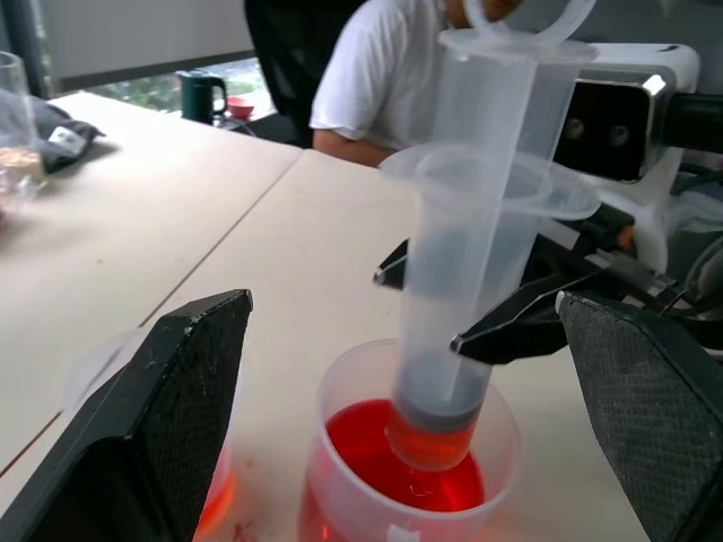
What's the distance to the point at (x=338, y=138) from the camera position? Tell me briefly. Close to 909 millimeters.
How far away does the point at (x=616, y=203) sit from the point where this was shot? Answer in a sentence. Its depth is about 162 millimeters.
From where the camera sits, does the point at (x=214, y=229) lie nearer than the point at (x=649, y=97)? nope
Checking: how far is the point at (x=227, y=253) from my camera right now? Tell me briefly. Roughly 438 millimeters from the viewpoint.
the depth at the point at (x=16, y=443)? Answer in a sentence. Its depth is about 249 millimeters.
